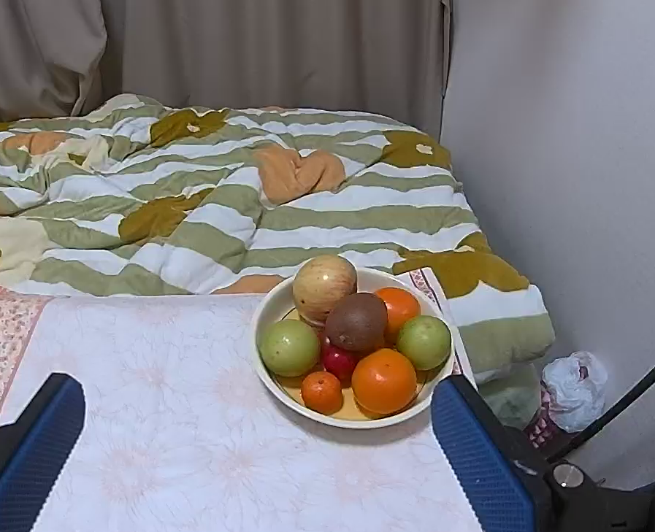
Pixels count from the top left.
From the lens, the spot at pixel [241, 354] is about 44.2 cm away.
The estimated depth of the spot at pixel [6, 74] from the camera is 109.2 cm.
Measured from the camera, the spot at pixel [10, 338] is 41.2 cm away.
